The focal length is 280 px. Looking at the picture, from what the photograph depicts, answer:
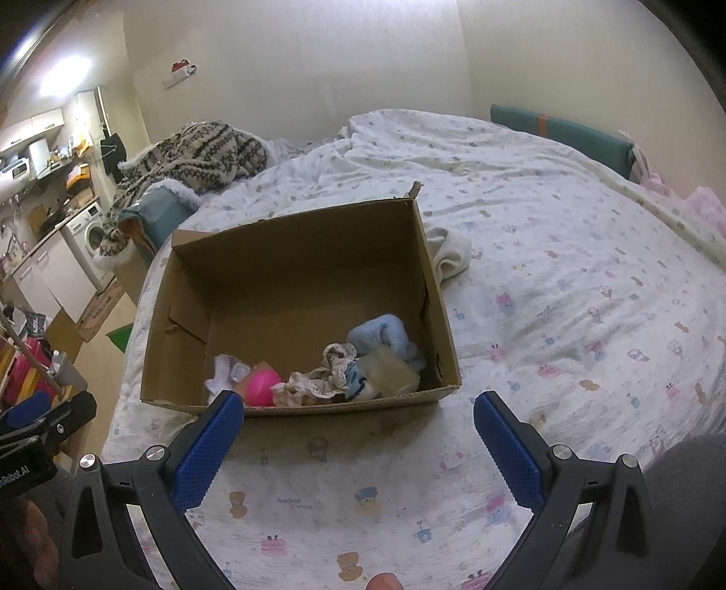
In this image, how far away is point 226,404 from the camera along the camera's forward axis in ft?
0.30

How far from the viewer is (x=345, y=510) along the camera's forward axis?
0.19 metres

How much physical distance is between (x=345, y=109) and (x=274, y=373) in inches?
64.69

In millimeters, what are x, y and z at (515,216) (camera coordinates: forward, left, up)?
(462, -302, 192)

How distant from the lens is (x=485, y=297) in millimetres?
333

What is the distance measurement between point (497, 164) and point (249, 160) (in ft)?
2.88

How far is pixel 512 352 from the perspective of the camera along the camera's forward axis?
0.913 feet

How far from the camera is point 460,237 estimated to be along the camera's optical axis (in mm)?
350

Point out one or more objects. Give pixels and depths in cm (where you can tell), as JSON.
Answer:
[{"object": "white cartoon-print sheet", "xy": [567, 318], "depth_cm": 27.6}, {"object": "light blue cloth", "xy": [386, 336], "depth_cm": 24.4}, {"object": "beige lace scrunchie", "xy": [318, 377]}, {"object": "white folded cloth", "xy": [449, 254], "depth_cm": 33.5}, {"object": "open cardboard box", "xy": [291, 236], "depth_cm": 28.4}]

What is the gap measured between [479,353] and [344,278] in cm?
18.1

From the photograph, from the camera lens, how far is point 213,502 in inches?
7.76

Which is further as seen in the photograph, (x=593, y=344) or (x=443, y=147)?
(x=443, y=147)

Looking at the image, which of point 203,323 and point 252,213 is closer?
point 203,323

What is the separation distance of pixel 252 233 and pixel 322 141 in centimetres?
139.5

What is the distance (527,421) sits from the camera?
20.2 cm

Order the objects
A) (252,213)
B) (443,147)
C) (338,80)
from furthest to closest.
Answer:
1. (338,80)
2. (443,147)
3. (252,213)

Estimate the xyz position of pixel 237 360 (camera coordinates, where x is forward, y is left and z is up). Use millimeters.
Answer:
(300, 143, -53)

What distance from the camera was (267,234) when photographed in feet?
0.90
